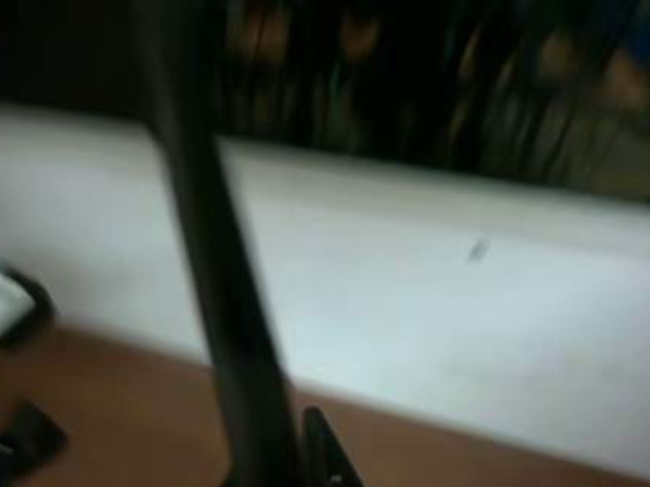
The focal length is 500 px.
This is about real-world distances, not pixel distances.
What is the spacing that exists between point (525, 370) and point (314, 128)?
1.416 ft

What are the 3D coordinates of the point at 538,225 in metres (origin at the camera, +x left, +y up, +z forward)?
(-0.242, 0.020, 0.579)

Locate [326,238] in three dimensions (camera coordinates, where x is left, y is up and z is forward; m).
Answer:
(-0.001, 0.007, 0.649)

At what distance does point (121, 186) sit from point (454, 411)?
1.978 ft

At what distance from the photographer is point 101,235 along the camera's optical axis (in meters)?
0.762

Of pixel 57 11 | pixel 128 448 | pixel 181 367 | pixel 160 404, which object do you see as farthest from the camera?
pixel 181 367

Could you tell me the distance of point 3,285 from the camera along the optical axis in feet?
0.939

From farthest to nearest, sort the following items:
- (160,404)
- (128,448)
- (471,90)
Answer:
(160,404) > (128,448) > (471,90)

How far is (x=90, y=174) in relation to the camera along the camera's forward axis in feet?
2.284

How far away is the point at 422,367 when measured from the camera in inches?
28.92

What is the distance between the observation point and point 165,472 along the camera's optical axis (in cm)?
68.4

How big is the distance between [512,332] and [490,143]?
0.254 m

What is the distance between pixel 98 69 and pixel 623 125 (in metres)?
0.622

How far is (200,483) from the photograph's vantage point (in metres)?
0.676

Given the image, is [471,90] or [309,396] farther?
[309,396]

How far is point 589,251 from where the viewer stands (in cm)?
56.7

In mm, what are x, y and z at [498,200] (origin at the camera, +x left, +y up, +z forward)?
(-199, 50, 582)

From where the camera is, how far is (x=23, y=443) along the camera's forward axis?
277 millimetres

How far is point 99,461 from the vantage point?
0.688 metres

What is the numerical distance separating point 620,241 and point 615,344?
14.5 centimetres

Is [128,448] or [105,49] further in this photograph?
[128,448]

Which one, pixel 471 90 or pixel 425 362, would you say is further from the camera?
pixel 425 362

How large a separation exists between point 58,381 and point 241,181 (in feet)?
1.596
